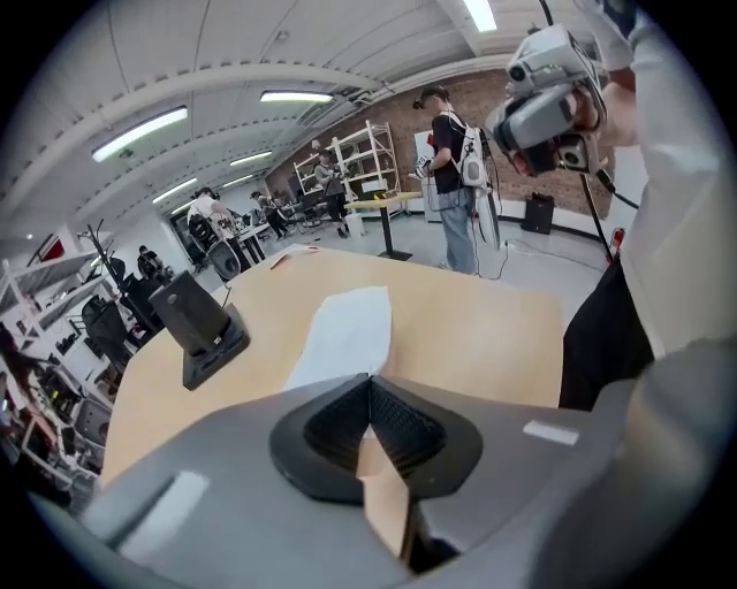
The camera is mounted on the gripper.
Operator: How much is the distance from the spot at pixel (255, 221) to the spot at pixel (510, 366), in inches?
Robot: I get 274.3 inches.
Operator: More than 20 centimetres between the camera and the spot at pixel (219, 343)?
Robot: Yes
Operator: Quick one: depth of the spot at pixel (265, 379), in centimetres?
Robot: Its depth is about 24.2 centimetres.
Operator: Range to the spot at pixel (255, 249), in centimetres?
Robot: Looks like 257.3 centimetres.
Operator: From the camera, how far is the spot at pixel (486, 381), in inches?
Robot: Depth: 6.8 inches.
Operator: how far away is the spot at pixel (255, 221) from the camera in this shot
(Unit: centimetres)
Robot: 517.9 centimetres or so.
